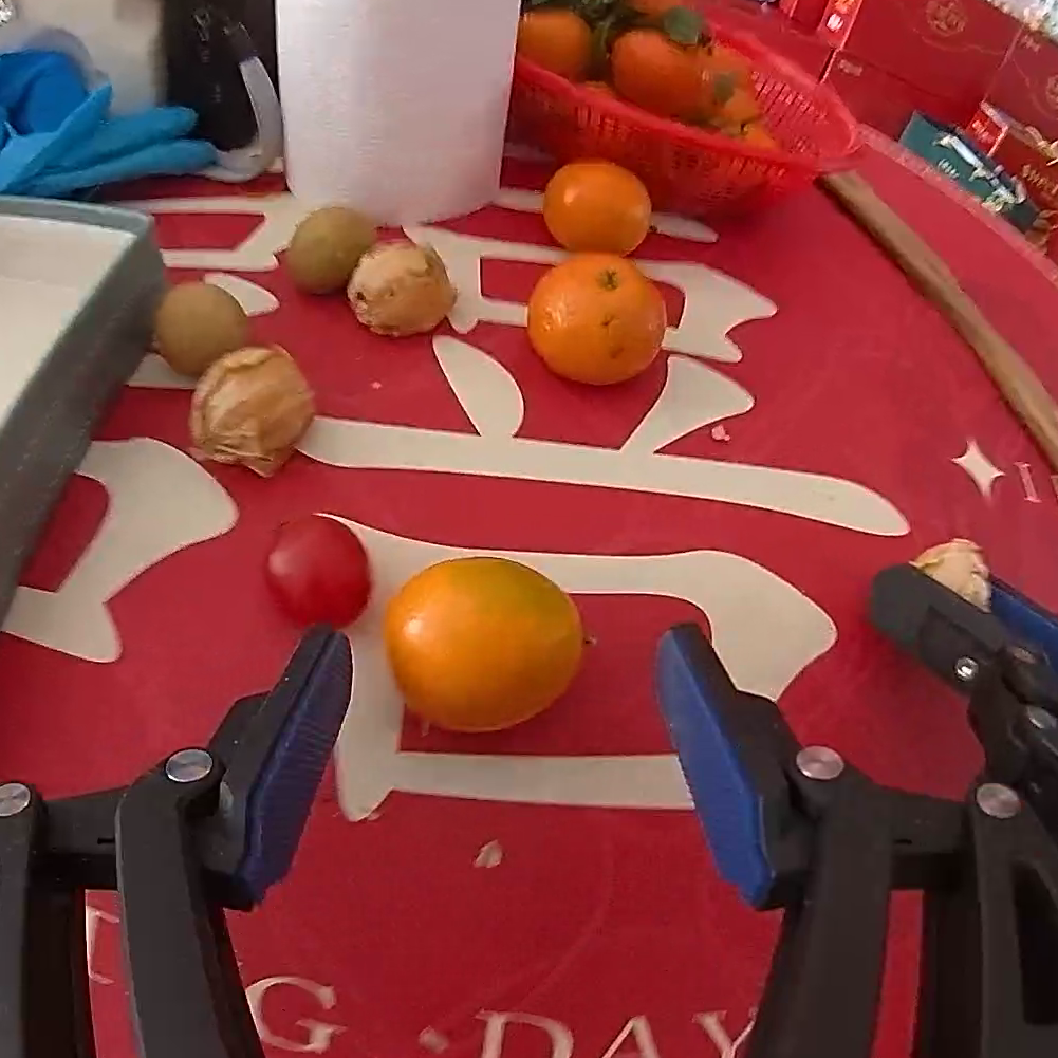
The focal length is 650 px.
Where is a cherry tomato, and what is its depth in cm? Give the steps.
Location: (315, 564)
Opposite edges: (265, 565), (371, 575)
Span in the image = √((371 - 265)² + (575 - 565)²) = 106 px
Actual span ≈ 2.2 cm
Distance from the camera = focal length × actual span / span in the image = 650 × 2.2 / 106 = 13.5 cm
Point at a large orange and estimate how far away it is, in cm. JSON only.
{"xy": [597, 207], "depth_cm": 19.2}
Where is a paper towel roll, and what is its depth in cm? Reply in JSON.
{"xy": [397, 12], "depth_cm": 14.7}
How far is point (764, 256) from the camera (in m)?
0.236
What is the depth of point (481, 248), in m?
0.210
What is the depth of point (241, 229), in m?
0.202
